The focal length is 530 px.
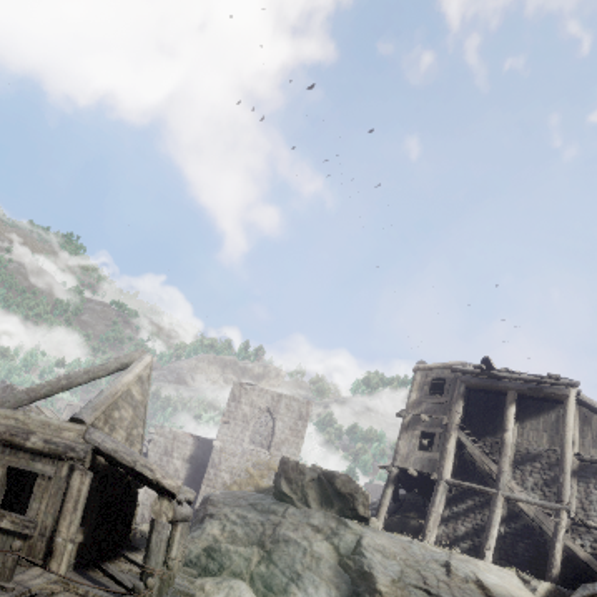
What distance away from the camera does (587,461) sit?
25.2 m

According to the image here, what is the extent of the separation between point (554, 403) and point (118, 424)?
21.4 m

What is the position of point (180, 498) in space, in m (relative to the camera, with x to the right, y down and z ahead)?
(-3.00, 5.08, 12.61)

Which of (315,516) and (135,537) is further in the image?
(135,537)

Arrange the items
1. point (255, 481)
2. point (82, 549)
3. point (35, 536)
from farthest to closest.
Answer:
1. point (255, 481)
2. point (82, 549)
3. point (35, 536)

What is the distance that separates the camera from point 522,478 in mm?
25726

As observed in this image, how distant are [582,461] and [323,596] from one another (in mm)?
14188

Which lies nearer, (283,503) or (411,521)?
(283,503)

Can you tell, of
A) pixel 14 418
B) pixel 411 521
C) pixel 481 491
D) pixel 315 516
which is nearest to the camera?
pixel 14 418

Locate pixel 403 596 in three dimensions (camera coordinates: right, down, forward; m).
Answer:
(3.45, 10.22, 17.77)

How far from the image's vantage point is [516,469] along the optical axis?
2601cm

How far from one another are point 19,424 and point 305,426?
2790cm

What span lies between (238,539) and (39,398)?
452 inches

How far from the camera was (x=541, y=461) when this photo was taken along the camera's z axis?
84.9 feet

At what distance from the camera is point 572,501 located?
965 inches

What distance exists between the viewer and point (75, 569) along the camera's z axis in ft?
37.9

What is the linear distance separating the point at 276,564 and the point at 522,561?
1151 cm

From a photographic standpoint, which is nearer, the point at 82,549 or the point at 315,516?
the point at 82,549

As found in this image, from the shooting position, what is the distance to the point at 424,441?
99.9 ft

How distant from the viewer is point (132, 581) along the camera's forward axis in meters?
12.8

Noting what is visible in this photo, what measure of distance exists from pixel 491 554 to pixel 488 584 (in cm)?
410

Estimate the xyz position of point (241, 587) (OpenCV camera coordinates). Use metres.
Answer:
(-2.02, 10.21, 17.56)

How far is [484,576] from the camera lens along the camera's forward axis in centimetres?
1922
